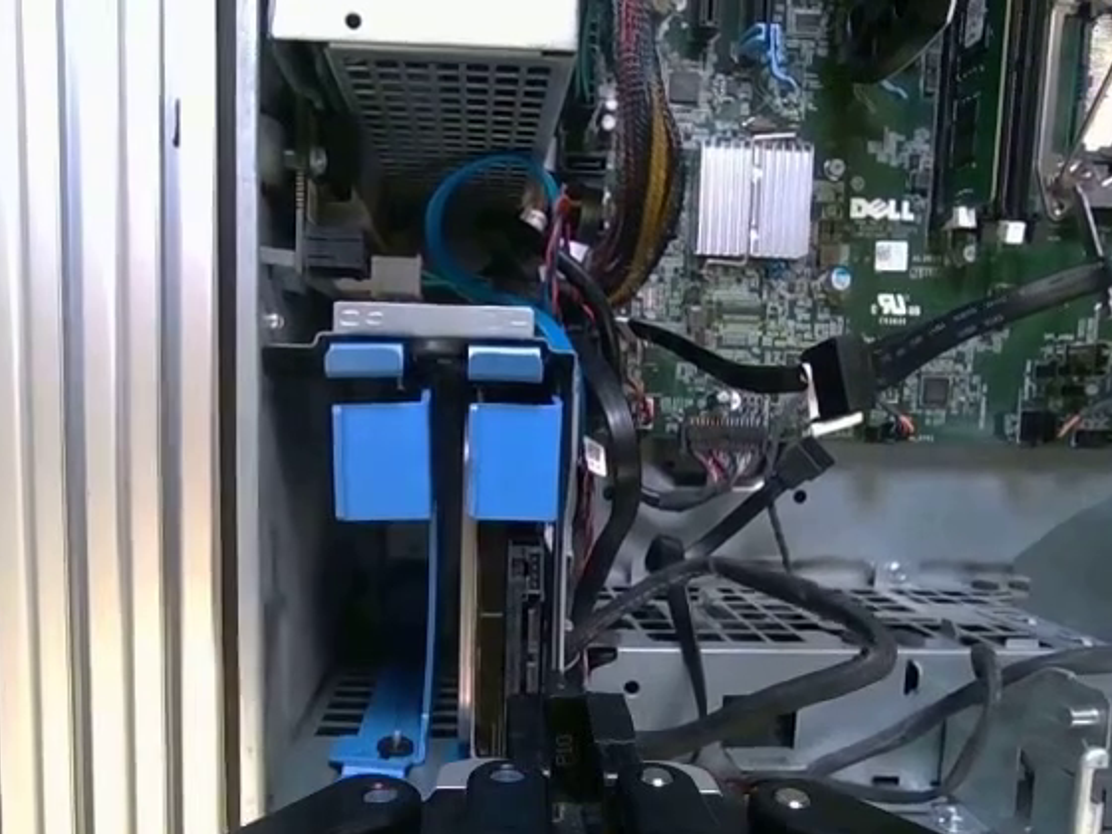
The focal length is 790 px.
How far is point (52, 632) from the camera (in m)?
0.327
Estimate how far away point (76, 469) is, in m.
0.321
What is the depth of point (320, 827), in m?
0.102
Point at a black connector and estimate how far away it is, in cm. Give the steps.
Position in the image: (842, 366)
Opposite edges: (832, 337), (852, 412)
Apparent span = √((852 − 832)² + (412 − 337)²) = 78 px
Physical span ≈ 1.4 cm
Depth = focal length × physical span / apparent span = 790 × 1.4 / 78 = 14.2 cm
